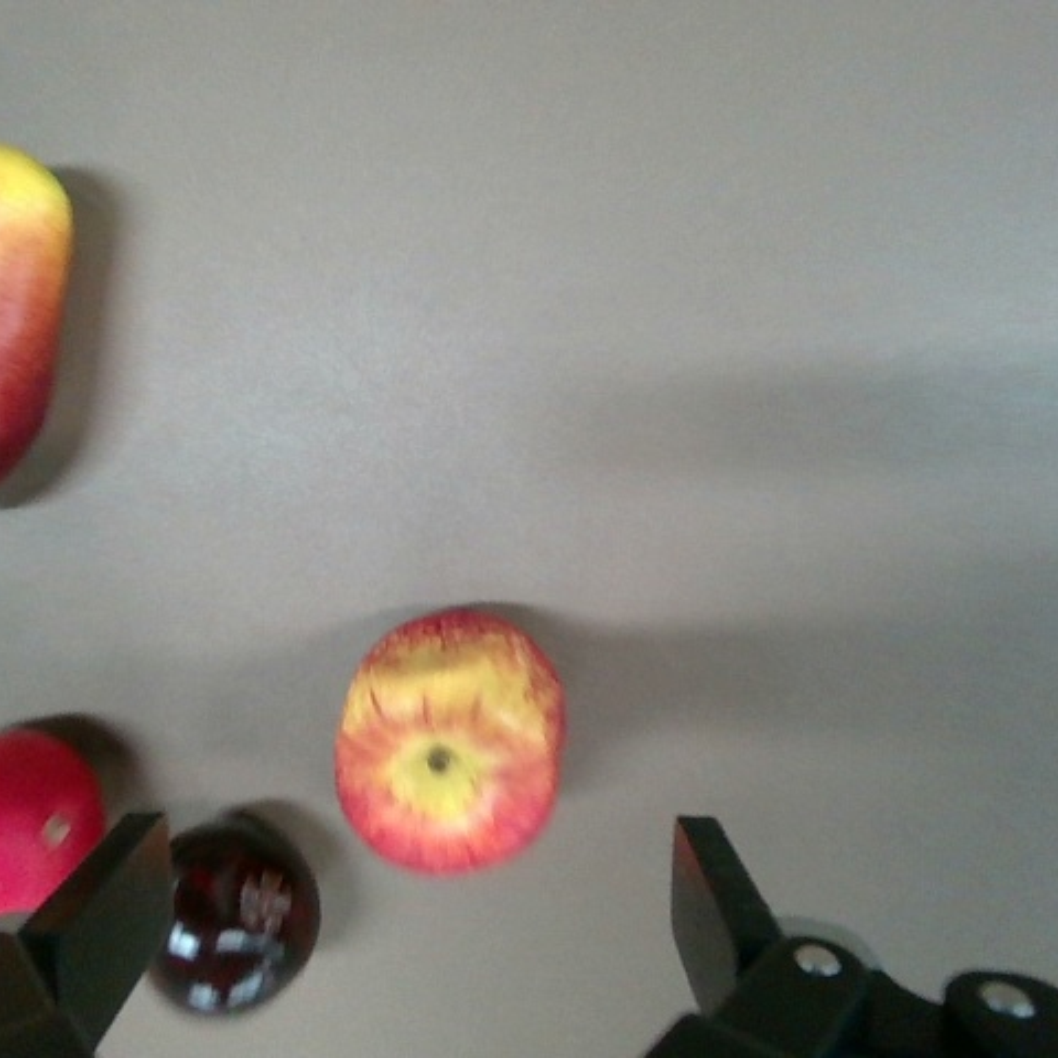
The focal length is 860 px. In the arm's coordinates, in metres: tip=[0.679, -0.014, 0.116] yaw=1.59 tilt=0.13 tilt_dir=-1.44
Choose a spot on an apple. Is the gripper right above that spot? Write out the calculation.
Apple: at (450, 739)
Going straight down, the gripper lands at: (467, 742)
Gap right in the image ≈ -0.005 m
Gap up in the image ≈ 0.001 m
Image right, in the arm's axes = (cos(yaw), sin(yaw)) = (cos(1.59), sin(1.59)) = (-0.019, 1.000)
Image up, in the arm's axes = (-sin(yaw), cos(yaw)) = (-1.000, -0.019)
Move = gap right × image right + gap up × image up = -0.005 × (-0.019, 1.000) + 0.001 × (-1.000, -0.019) = (-0.001, -0.005) m
Goal = tip + move = (0.679, -0.014) + (-0.001, -0.005) = (0.678, -0.019) m
Length of the move = √((-0.001)² + (-0.005)²) = 0.005 m
Lined up (within 0.02 m)? 0.005 < 0.02, so yes
